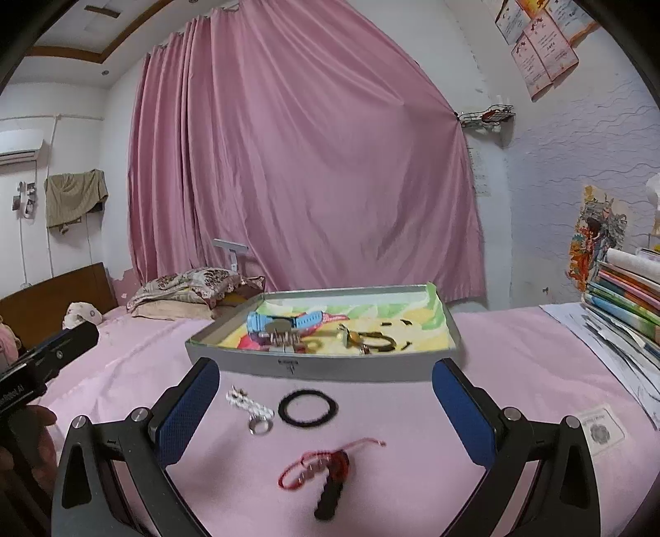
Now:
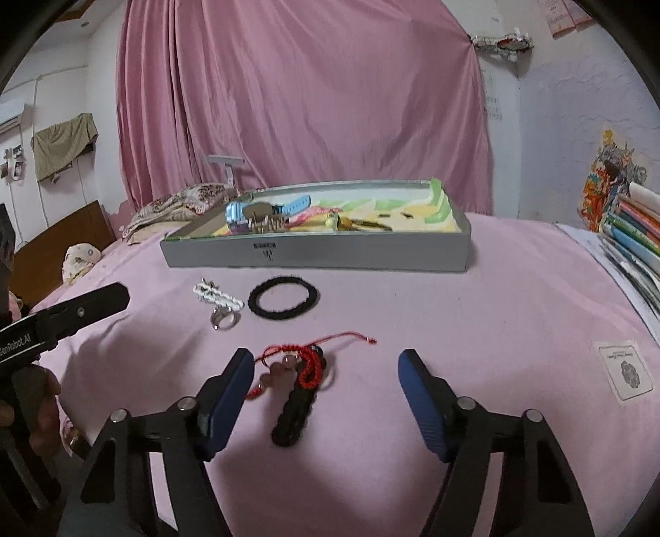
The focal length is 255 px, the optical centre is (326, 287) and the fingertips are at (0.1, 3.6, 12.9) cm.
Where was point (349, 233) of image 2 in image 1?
[359, 354]
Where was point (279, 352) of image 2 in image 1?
[314, 456]
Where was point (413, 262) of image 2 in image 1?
[413, 375]
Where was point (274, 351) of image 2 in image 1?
[310, 455]
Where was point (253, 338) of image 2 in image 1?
[288, 443]
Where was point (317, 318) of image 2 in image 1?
[338, 426]
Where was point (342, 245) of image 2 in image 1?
[354, 365]
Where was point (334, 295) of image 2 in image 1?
[350, 407]
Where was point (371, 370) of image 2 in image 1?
[383, 466]
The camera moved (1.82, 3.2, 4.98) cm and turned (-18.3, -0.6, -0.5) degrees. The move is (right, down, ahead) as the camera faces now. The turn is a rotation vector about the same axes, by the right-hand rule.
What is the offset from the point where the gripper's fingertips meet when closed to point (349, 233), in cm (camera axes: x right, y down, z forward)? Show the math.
Same point in image 1: (359, 354)
Lens distortion: too large to triangulate
Estimated depth ~ 20.3 cm
Right of the camera = (x - centre x) * depth / focal length = (349 - 326) * 20.3 / 255 = 1.8 cm
Down from the camera = (y - centre y) * depth / focal length = (233 - 287) * 20.3 / 255 = -4.3 cm
From the fingertips = (right, down, depth) - fingertips = (1.8, -4.3, 20.3) - (0.1, 3.6, 12.9) = (1.7, -7.9, 7.4) cm
Between the fingers? no
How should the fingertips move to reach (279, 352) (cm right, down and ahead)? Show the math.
Same point in image 1: (314, 456)
Lens distortion: noticeable, but triangulation still works here
Corrected for the turn = (314, 456) rotated by (18.3, 0.6, 0.5) degrees = (317, 356)
Shift in x = 317 - 279 = 38 px
Pixels from centre = 317 - 326 = -9 px
Depth = (focal length * move right - pixels from centre * move ahead) / shift = (255 * 1.82 - (-9) * 4.98) / 38 = (464.1 - (-44.82)) / 38 = 508.92 / 38 = 13.4 cm
Right of the camera = (x - centre x) * depth / focal length = (279 - 326) * 13.4 / 255 = -2.5 cm
Down from the camera = (y - centre y) * depth / focal length = (352 - 287) * 13.4 / 255 = 3.4 cm
From the fingertips = (right, down, depth) - fingertips = (-2.5, 3.4, 13.4) - (0.1, 3.6, 12.9) = (-2.6, -0.2, 0.5) cm
Between the fingers? maybe
